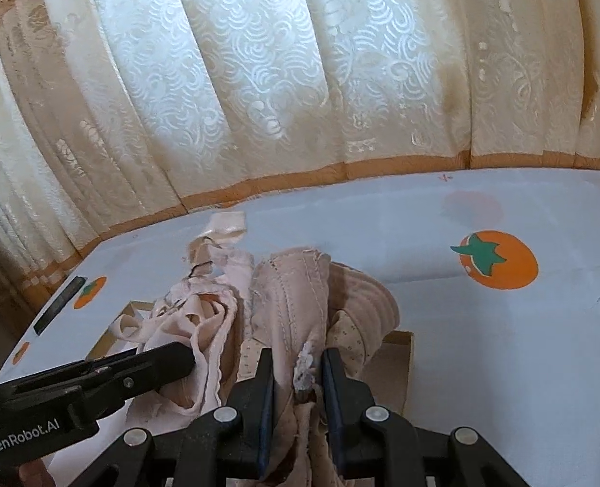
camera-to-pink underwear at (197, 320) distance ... 14.8 cm
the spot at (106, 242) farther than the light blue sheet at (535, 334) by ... 46.5 cm
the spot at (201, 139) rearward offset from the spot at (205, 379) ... 30.6 cm
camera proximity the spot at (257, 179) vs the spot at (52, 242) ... the spot at (257, 179)
